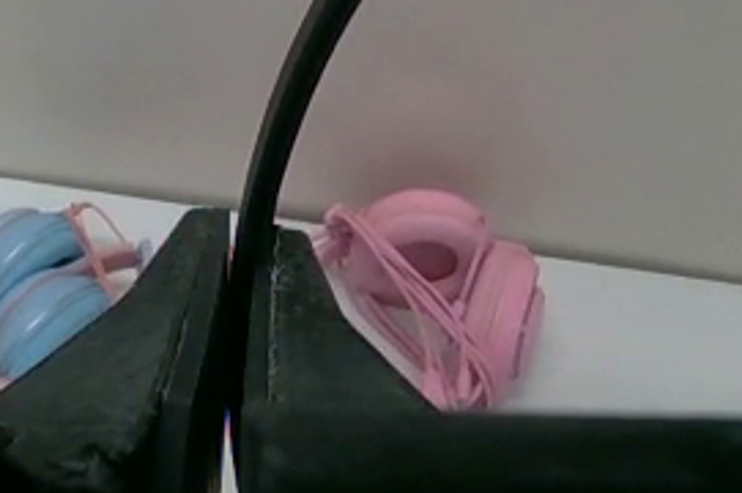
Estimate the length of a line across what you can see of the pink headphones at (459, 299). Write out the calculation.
Actual span ~ 15.2 cm
Edge pixels: (381, 198), (518, 376)
Span in pixels = sqrt((518 - 381)**2 + (376 - 198)**2) = 225 px
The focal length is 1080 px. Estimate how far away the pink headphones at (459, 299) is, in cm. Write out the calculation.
Depth = focal length * actual span / span in pixels = 1080 * 15.2 / 225 = 73.0 cm
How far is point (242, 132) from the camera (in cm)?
78.0
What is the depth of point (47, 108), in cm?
76.9
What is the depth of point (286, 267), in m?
0.12
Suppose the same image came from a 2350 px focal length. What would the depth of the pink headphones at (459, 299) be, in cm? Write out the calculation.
Depth = focal length * actual span / span in pixels = 2350 * 15.2 / 225 = 158.8 cm
